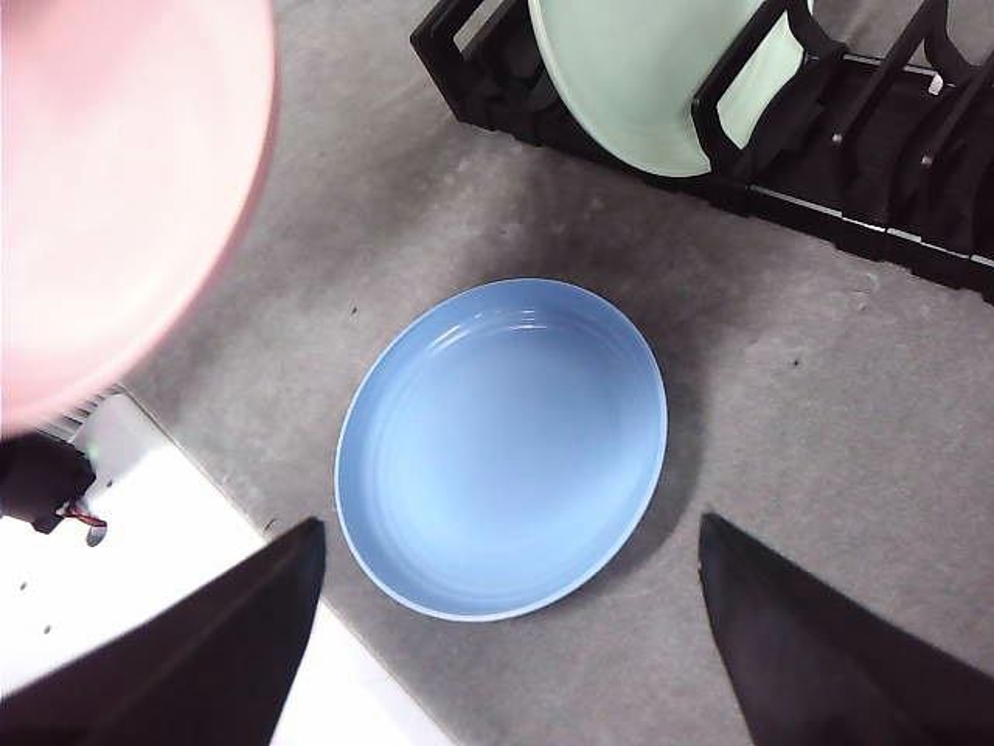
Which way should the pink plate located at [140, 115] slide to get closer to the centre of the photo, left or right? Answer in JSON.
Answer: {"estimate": "right"}
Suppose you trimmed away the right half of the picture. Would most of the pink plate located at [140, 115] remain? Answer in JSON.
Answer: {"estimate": "yes"}
